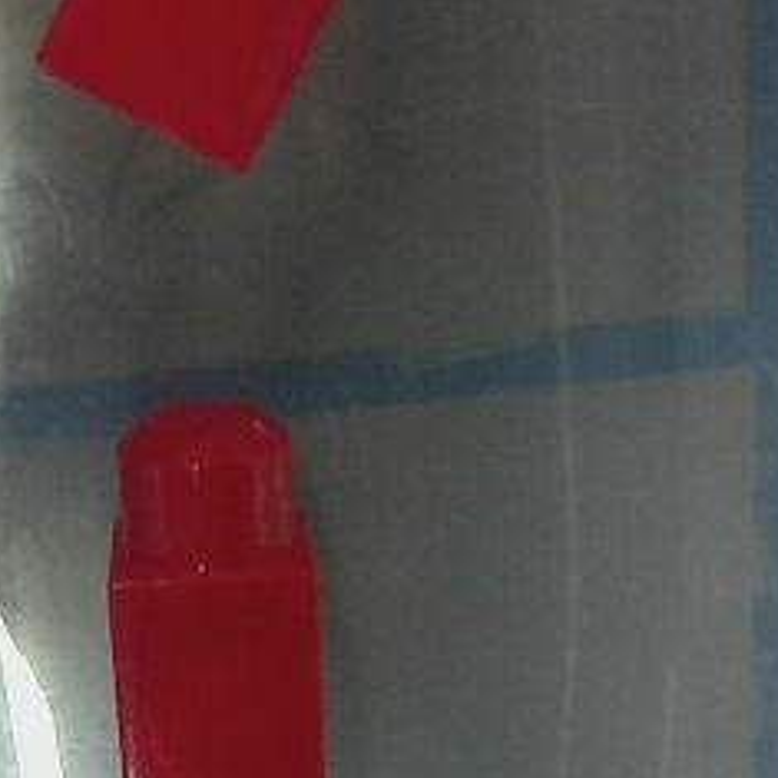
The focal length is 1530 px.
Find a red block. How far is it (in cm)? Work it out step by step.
Location: (220, 647)
Endpoints: (110, 609), (319, 601)
Size in the image = √((319 - 110)² + (609 - 601)²) = 209 px
Physical size ≈ 3.0 cm
Depth = focal length · physical size / size in the image = 1530 · 3.0 / 209 = 22.0 cm
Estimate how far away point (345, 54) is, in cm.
23.4
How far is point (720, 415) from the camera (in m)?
0.253
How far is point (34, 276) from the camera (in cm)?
24.2
